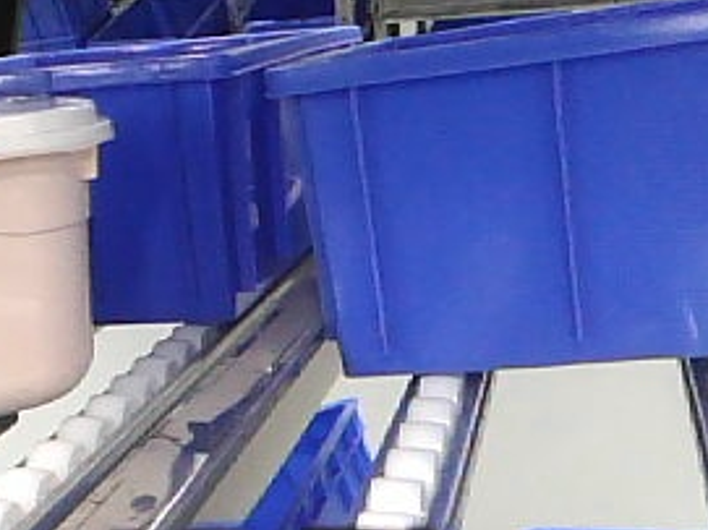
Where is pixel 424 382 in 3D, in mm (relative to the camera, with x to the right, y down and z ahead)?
(36, 61, 679)

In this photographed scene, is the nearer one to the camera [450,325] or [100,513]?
[100,513]

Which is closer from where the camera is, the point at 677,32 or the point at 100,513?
the point at 100,513

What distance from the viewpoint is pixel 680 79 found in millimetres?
611

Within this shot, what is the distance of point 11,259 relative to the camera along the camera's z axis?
1.990ft

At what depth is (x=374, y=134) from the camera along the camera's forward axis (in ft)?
2.10

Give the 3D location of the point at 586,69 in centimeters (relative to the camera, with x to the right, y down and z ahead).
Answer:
(10.7, -9.1, 61.5)

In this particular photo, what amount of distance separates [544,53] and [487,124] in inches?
1.70

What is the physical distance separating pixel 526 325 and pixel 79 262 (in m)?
0.23

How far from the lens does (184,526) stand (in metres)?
0.48

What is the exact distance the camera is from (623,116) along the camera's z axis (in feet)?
2.04

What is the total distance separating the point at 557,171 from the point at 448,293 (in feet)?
0.27

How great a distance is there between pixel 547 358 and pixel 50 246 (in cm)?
25.3

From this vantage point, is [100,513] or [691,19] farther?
[691,19]

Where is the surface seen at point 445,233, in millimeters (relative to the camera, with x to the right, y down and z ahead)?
(45, -15, 652)

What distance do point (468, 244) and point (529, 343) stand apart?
0.06 m

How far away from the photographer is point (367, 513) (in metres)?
0.52

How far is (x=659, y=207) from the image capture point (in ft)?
2.08

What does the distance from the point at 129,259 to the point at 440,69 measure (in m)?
0.28

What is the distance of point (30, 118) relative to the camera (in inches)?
23.25

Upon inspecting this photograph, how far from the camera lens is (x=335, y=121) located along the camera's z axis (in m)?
0.64
